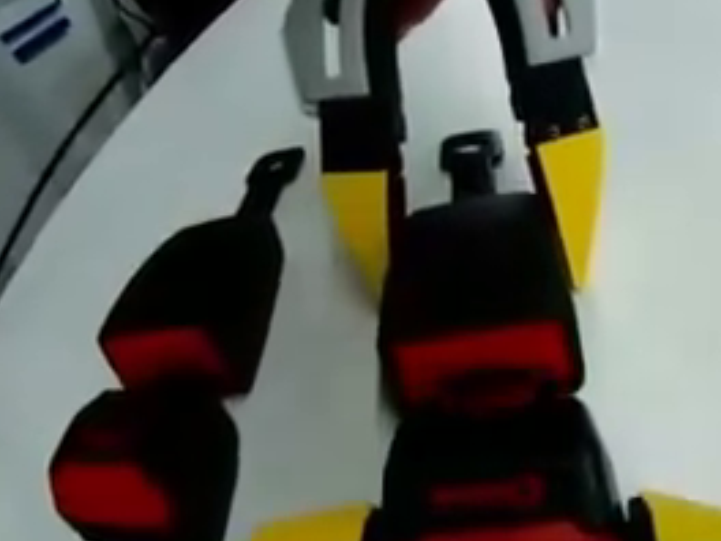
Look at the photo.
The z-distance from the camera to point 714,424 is 5 in.
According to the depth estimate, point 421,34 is 16 in from the camera.
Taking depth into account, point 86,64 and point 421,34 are 79 in apart.
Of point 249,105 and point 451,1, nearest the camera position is point 249,105.
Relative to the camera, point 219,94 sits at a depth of 16 in.
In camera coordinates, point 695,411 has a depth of 5 in.
